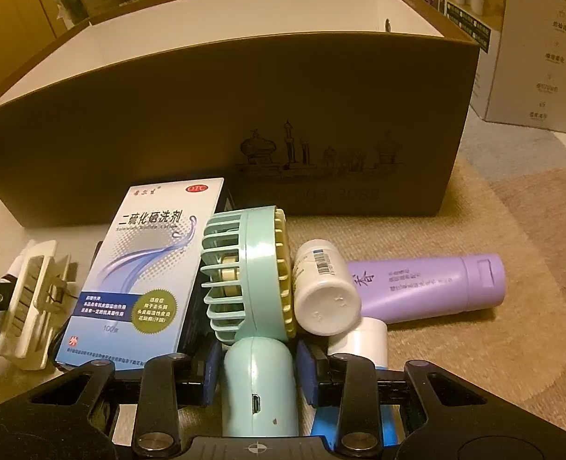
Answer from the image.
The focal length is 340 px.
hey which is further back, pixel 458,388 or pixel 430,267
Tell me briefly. Of the two, pixel 458,388 and pixel 430,267, the farther is pixel 430,267.
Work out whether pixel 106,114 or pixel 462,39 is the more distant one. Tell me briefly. Of pixel 106,114 and pixel 462,39, the one farther from the camera is pixel 106,114.
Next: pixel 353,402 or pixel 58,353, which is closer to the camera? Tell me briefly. For pixel 353,402 versus pixel 58,353, closer to the camera is pixel 353,402.
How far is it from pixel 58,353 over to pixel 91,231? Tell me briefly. In the real scene, pixel 58,353 and pixel 91,231 are separated by 127 mm, point to point.
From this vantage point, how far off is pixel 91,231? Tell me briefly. From where the picture was taken, pixel 91,231 is about 237 mm away.
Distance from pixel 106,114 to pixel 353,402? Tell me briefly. Between pixel 353,402 and pixel 106,114, the distance is 179 mm.
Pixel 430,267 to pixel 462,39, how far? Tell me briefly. Between pixel 430,267 and pixel 462,39, the distance is 118 mm.
